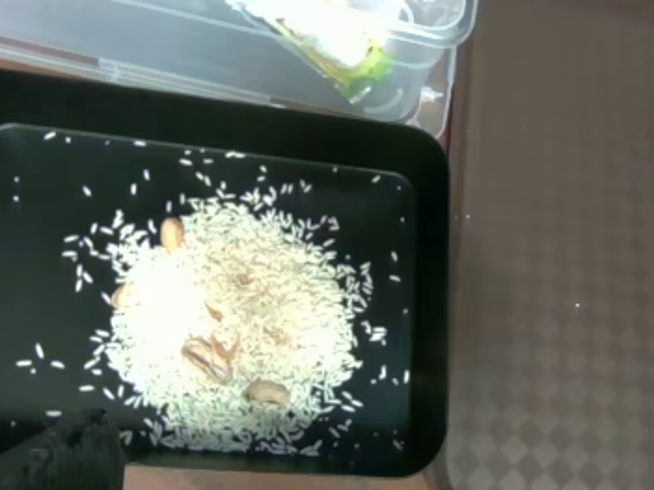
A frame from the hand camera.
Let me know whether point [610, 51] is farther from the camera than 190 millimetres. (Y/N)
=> Y.
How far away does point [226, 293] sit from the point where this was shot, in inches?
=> I'd say 13 inches.
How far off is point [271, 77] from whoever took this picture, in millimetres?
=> Estimated at 355 millimetres.
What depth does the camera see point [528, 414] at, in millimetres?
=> That's 327 millimetres.
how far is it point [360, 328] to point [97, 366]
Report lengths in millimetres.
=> My estimate is 135 millimetres.
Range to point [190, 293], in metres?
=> Somewhere near 0.33 metres.
